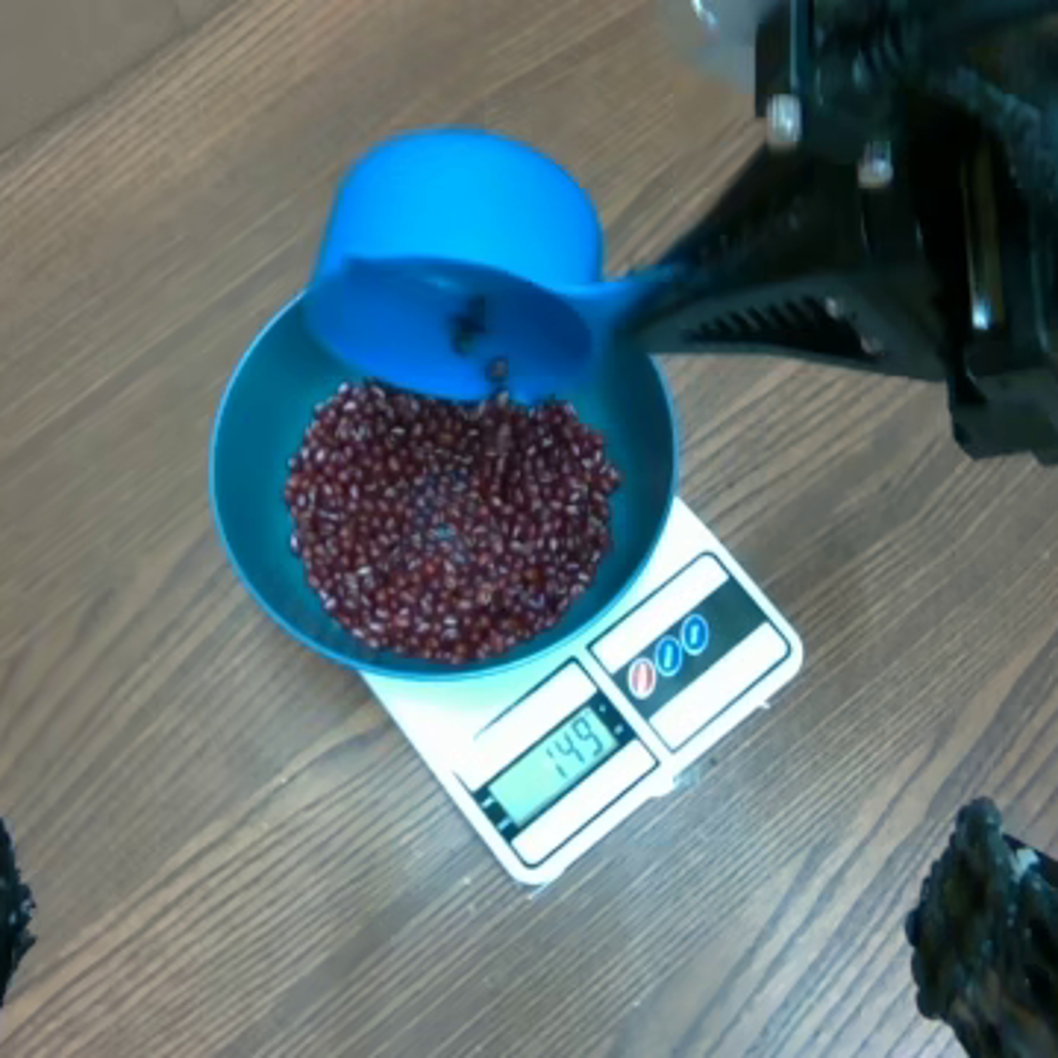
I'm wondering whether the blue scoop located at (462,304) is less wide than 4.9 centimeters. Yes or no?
No
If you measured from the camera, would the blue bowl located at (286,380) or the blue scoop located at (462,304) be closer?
The blue scoop
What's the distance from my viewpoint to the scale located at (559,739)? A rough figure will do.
0.39 meters
